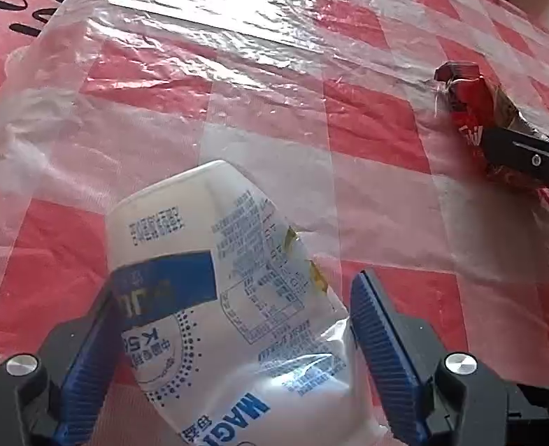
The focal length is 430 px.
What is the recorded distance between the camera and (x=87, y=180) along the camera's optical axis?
0.143 metres

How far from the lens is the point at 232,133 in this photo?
0.177m

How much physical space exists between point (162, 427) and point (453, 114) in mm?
215

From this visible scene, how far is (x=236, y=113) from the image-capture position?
0.185 metres

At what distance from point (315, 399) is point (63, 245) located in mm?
90

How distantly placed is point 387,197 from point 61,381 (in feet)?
0.496

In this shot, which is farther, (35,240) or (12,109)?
(12,109)

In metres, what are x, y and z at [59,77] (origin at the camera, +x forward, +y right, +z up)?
(0.164, -0.095, 0.062)

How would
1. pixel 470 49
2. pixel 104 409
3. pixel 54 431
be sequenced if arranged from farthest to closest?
pixel 470 49, pixel 104 409, pixel 54 431

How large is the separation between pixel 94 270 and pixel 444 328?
0.130m

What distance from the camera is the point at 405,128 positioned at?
219 millimetres

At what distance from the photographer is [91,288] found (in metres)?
0.124

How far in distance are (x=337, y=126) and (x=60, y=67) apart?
0.439ft

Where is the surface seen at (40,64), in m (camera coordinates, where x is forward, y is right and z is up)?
(0.169, -0.109, 0.072)

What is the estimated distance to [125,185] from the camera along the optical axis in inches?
5.78

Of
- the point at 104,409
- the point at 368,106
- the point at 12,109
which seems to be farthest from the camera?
the point at 368,106

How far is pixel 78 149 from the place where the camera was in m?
0.148

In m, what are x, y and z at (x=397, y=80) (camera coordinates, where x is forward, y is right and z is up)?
(0.244, 0.076, 0.085)

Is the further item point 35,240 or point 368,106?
point 368,106

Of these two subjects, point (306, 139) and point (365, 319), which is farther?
point (306, 139)

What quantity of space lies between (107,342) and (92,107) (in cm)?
10.7

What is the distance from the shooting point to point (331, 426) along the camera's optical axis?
99 mm

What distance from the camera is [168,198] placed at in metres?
0.103
